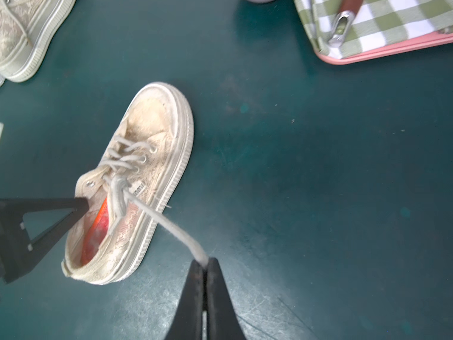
| the shoe near (x=136, y=175) est. width | 3.8 in |
| distance from camera to the shoe near (x=136, y=175) | 9.8 in |
